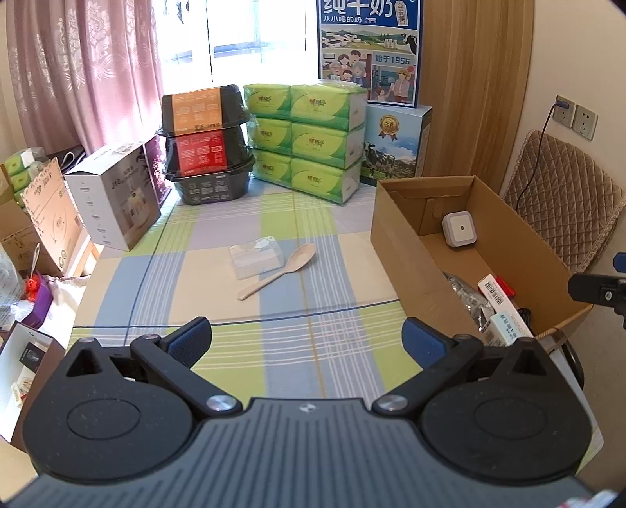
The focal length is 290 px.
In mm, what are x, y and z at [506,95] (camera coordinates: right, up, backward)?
(657, 514, -709)

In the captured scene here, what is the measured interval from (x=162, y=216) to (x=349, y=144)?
465mm

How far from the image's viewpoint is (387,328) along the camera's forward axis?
0.415 m

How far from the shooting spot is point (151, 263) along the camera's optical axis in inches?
20.34

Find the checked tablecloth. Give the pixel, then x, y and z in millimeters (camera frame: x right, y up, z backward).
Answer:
[274, 352], at (-50, -144, -387)

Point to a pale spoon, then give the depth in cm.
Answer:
[300, 258], 52.2 cm

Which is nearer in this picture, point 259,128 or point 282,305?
point 282,305

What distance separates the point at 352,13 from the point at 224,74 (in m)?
1.259

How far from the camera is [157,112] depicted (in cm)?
127.4

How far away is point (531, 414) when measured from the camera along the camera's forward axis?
4.6 cm

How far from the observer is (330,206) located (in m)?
0.662

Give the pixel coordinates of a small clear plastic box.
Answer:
[256,260]

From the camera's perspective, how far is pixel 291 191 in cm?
71.2

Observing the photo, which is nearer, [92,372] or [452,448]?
[452,448]

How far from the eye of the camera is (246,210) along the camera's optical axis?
2.124 feet

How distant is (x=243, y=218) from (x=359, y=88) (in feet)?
1.225

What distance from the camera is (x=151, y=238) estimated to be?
573 millimetres

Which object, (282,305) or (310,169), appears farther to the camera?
(310,169)

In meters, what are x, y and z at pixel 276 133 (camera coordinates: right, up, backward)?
(-0.079, 0.269, -0.638)

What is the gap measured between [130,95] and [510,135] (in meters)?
1.791
